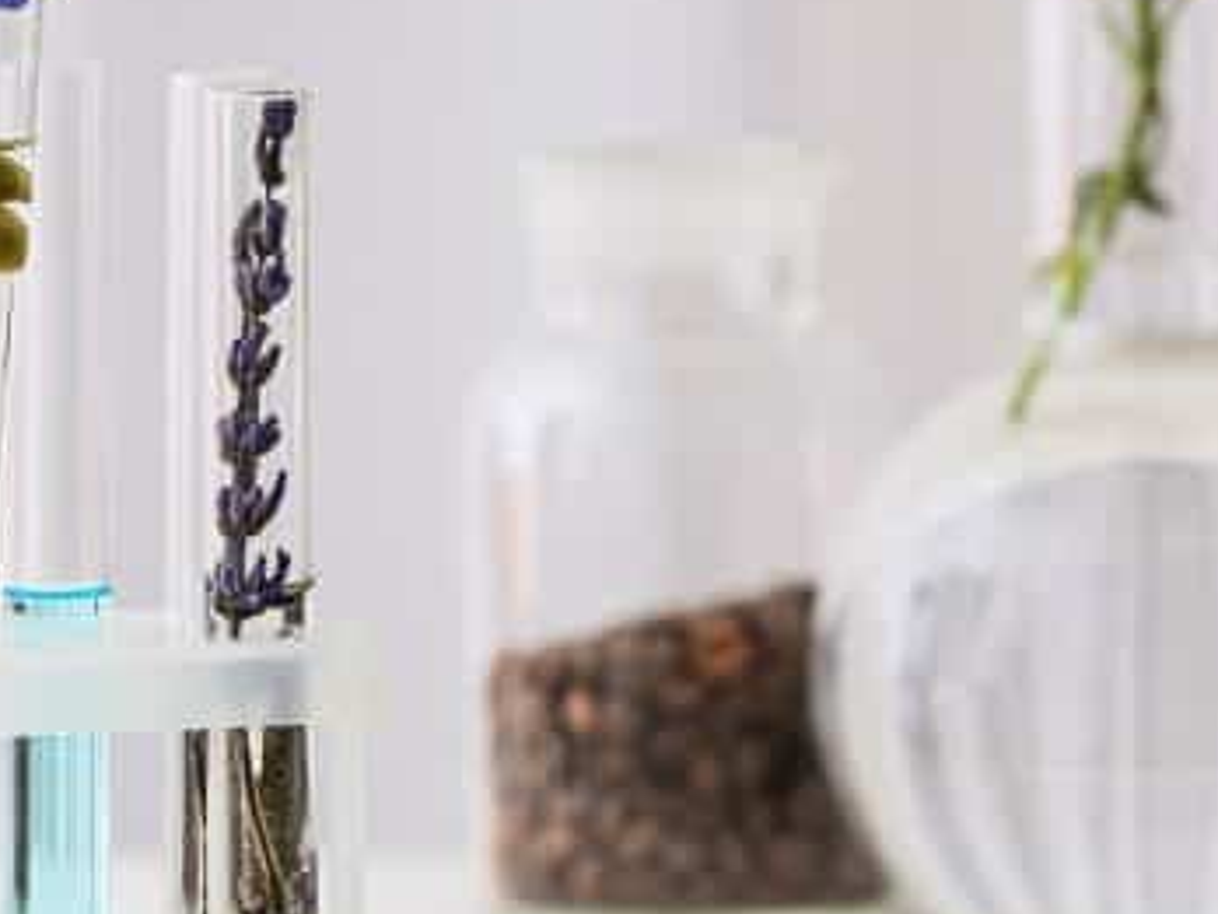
the round glass bottle @ (659, 544) size along longest axis	136 mm
the round glass bottle @ (659, 544) physical width	59 mm
the dried lavender sprig @ (264, 597) z distance from camera	911 mm
the test tube with blue liquid @ (61, 607) ↔ the dried lavender sprig @ (264, 597) distance	29 mm
depth of the round glass bottle @ (659, 544)	1132 mm
